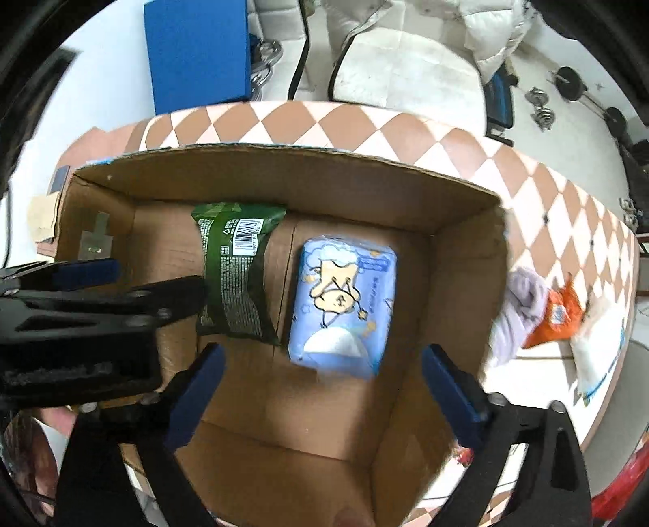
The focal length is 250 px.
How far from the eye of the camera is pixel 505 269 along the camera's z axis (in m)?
0.10

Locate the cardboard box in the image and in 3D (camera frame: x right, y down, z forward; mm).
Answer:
(463, 264), at (87, -7, 138)

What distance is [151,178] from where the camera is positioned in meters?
0.15

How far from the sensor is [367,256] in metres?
0.17

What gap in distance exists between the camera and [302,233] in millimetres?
205

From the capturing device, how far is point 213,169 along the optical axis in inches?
5.17

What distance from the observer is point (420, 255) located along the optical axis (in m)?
0.20

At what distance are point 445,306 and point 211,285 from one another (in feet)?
0.53

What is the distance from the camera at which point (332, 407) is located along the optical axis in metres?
0.21

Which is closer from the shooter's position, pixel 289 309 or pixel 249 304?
pixel 249 304

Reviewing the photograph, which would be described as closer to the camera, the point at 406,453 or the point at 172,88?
the point at 406,453

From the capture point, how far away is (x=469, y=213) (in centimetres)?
12.6

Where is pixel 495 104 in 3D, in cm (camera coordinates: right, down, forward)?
(77.9, -77.4, 72.7)

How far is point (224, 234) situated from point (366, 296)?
0.11 m

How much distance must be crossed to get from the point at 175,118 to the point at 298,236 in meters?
0.23

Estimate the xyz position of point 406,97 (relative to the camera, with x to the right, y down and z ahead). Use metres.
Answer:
(0.206, -0.440, 0.478)

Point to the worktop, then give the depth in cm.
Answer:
(467,150), 19.4 cm

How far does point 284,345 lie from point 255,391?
59mm

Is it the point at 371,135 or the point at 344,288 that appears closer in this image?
the point at 344,288
